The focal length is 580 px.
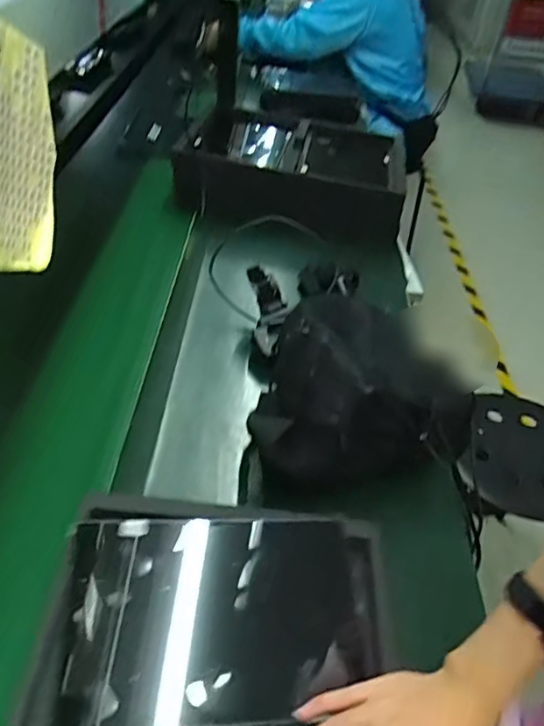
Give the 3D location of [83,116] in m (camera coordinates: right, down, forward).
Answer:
(-0.589, -0.771, 1.786)

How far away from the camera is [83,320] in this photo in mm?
1002

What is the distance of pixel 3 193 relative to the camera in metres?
0.312

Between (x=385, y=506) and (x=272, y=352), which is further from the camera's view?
(x=272, y=352)

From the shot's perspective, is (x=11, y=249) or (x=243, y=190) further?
(x=243, y=190)

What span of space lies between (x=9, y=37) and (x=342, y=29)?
89.60 inches

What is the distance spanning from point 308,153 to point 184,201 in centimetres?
30.3

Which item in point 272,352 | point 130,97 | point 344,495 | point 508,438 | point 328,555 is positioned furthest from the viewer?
point 130,97

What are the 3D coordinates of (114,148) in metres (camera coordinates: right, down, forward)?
(-0.419, -0.569, 1.519)

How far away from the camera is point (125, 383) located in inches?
40.91

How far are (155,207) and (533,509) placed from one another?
2.911 feet

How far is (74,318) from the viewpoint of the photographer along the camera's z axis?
994mm

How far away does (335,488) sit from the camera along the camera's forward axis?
0.601 m

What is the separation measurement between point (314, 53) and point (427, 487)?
2174 mm

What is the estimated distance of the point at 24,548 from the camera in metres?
0.732

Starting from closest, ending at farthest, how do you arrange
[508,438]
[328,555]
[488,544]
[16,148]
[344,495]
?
[16,148] < [344,495] < [328,555] < [508,438] < [488,544]

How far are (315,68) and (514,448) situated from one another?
74.24 inches

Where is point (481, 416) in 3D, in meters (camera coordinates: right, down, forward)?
(0.431, 0.109, 1.198)

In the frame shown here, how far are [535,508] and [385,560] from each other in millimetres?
591

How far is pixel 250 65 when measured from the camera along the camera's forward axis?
231.4 centimetres

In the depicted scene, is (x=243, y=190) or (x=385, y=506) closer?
(x=385, y=506)

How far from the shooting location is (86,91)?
179.3 cm

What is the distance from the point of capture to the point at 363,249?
3.624 feet
